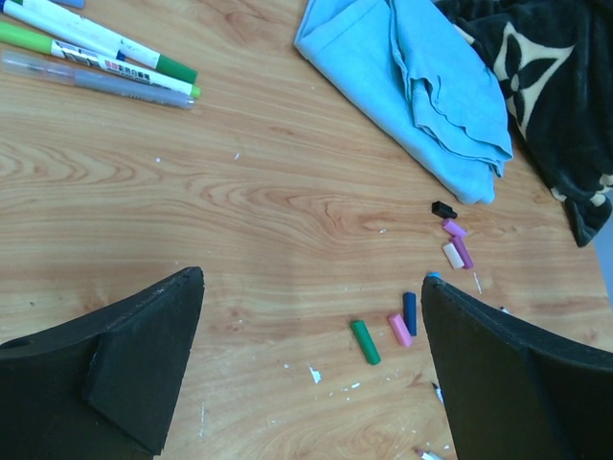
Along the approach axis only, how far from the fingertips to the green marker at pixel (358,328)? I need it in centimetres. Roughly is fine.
The green marker at pixel (358,328): 7 centimetres.
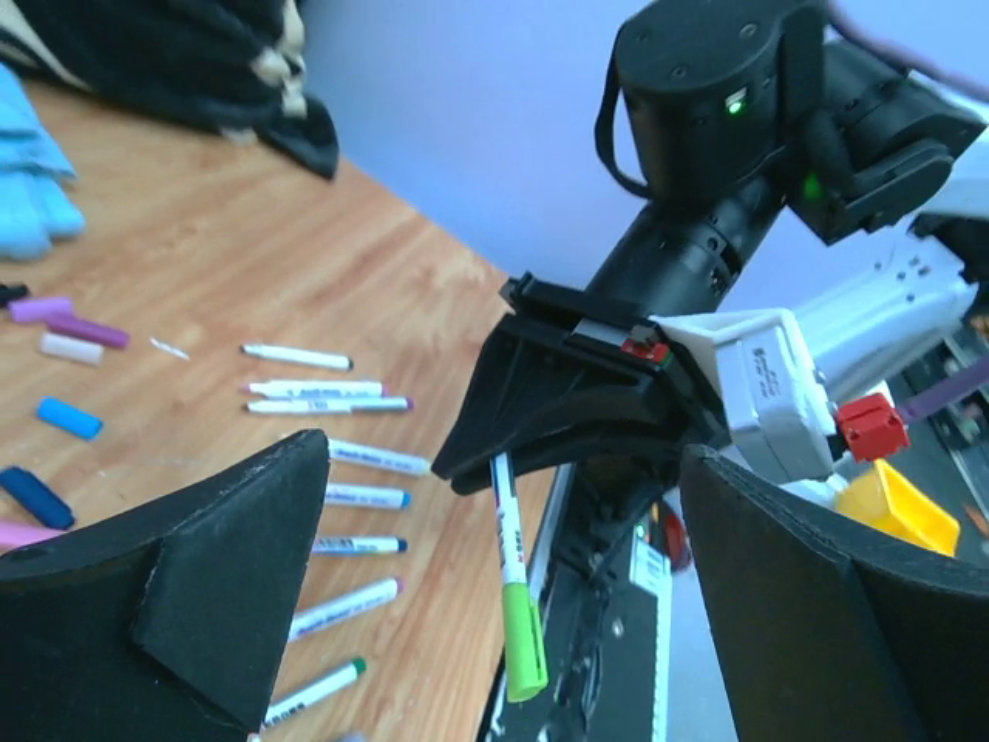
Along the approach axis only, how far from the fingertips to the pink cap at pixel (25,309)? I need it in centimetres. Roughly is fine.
The pink cap at pixel (25,309): 17 centimetres.
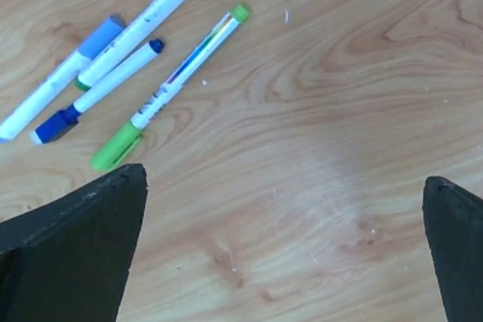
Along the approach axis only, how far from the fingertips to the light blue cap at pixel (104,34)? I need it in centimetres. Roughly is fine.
The light blue cap at pixel (104,34): 14 centimetres.
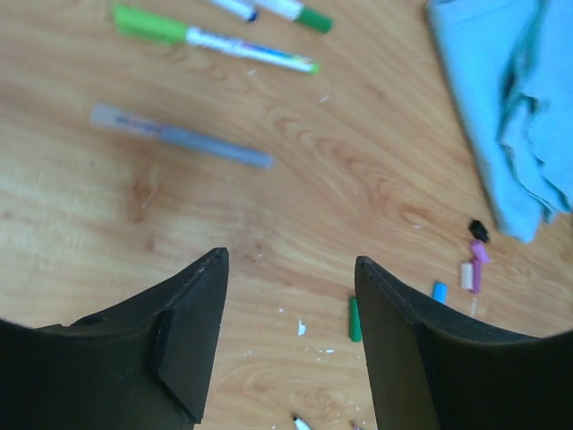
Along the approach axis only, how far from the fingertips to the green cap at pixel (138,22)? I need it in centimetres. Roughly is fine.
The green cap at pixel (138,22): 13 centimetres.
